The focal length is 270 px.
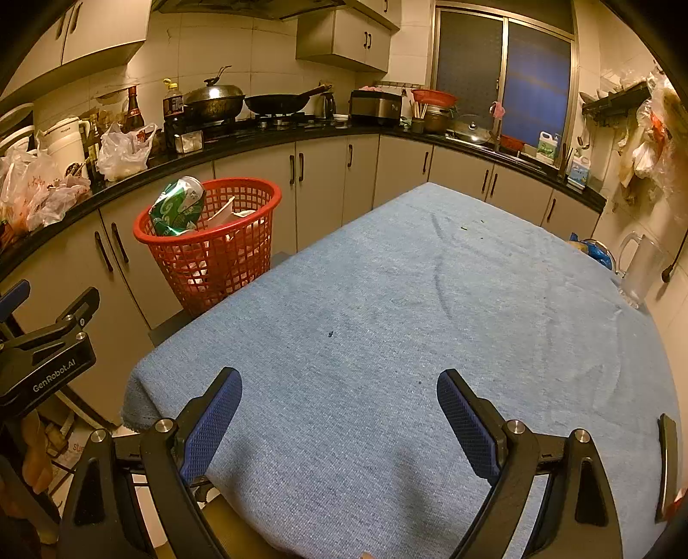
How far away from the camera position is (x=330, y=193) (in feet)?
4.244

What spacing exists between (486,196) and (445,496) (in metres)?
1.531

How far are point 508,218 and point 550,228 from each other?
1019 mm

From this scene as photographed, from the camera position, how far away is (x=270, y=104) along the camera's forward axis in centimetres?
95.1

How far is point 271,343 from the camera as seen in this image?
207 millimetres

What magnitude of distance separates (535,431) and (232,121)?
124.8 cm

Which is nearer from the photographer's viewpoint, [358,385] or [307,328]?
[358,385]

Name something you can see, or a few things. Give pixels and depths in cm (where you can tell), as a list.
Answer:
- blue tablecloth [409, 323]: 23.4 cm
- red mesh basket [211, 250]
- glass jug [641, 271]

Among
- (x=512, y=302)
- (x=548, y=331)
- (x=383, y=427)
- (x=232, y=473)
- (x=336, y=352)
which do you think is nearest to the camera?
(x=232, y=473)

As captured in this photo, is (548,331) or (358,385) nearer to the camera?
(358,385)

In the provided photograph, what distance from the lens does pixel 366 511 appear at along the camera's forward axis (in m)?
0.114

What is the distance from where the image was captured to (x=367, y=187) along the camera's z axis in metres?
1.583

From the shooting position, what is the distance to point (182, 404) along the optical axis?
156 mm

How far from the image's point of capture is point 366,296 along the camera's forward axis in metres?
0.259

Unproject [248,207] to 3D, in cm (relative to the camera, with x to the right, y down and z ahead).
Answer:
(-14.8, -14.6, 39.6)

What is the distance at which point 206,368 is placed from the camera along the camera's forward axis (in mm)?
183

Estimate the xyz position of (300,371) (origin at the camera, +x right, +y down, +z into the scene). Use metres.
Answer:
(-0.029, 0.055, 0.190)

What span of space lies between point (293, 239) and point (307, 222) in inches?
4.64
